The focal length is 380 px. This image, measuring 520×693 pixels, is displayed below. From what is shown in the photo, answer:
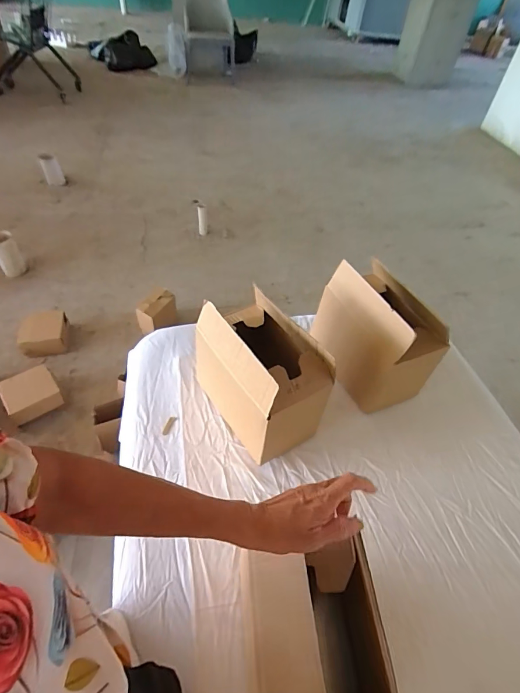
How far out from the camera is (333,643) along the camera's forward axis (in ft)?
1.707

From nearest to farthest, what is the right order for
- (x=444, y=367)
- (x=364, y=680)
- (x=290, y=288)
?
(x=364, y=680) < (x=444, y=367) < (x=290, y=288)

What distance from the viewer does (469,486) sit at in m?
0.700

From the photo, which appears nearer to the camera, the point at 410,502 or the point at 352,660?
the point at 352,660

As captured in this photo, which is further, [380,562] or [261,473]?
[261,473]

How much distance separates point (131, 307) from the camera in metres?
1.890

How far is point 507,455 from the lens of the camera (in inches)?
29.83

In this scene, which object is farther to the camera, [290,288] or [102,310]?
[290,288]

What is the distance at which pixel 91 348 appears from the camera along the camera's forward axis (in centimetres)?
173.4

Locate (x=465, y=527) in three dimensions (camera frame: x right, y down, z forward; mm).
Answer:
(348, 306, 651)

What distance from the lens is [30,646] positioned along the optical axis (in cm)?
20.0

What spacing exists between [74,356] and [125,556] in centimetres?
131.1

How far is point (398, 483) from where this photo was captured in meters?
0.696

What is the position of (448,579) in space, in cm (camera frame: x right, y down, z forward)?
(29.4, 36.5, 60.1)

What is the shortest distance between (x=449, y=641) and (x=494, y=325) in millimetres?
1898

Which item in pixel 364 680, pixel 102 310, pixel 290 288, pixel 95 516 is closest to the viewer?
pixel 95 516

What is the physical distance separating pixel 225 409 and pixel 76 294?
1.475 metres

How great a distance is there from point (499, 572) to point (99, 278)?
2.066 m

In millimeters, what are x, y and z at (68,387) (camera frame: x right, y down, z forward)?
(-806, 173, 1619)

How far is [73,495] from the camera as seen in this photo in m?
0.325

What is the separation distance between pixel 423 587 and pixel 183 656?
0.364m

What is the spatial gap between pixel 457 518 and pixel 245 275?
175.6 cm

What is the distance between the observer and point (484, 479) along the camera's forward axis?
0.714 meters
